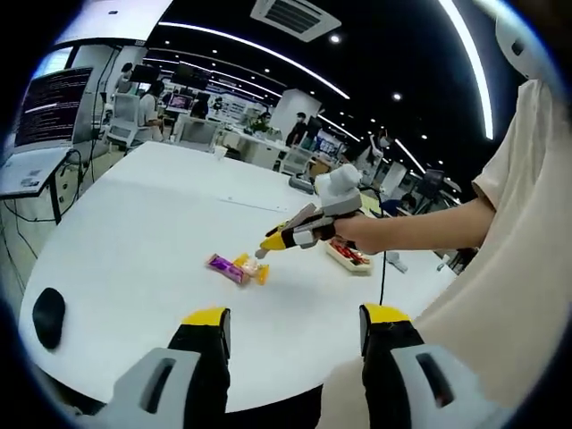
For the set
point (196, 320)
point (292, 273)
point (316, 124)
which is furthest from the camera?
point (316, 124)

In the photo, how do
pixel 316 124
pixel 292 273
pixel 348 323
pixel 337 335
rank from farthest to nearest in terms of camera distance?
1. pixel 316 124
2. pixel 292 273
3. pixel 348 323
4. pixel 337 335

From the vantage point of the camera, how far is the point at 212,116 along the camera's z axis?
16.395ft

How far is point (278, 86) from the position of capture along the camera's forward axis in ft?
16.531

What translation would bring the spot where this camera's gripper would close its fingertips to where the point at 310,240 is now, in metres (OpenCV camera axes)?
(0.032, -0.017, 0.177)

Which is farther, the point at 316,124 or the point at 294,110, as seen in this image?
the point at 294,110

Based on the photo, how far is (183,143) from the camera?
1.619 meters

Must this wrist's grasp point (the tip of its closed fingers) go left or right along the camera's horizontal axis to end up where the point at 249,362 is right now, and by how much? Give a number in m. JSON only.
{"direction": "left", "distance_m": 0.059}

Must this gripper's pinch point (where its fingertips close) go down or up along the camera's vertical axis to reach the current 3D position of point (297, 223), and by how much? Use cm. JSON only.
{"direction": "up", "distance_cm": 4.4}

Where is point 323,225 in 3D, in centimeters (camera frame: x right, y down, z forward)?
(4.9, 0.9, 29.6)

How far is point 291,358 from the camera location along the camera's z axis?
0.797 feet

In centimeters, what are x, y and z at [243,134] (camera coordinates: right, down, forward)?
(-79.5, -139.7, 280.5)

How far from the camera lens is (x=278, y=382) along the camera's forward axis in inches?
7.73

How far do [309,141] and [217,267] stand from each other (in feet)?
13.501

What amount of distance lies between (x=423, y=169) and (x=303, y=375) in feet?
20.866

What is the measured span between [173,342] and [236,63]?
251.01 inches

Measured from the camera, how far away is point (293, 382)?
20.5 cm

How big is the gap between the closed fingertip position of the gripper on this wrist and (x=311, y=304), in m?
0.283

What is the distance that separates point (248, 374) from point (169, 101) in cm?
323.7

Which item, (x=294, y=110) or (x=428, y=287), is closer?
(x=428, y=287)

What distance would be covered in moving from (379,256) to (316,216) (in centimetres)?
58.8

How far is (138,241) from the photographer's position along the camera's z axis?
29.1cm

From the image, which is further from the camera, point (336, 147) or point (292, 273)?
point (336, 147)

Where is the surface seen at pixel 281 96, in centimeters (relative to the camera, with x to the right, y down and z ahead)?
(-36.2, -404.0, 522.5)

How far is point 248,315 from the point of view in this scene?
28.9 centimetres

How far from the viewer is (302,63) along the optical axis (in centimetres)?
314.3

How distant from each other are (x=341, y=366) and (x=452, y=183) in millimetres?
6514
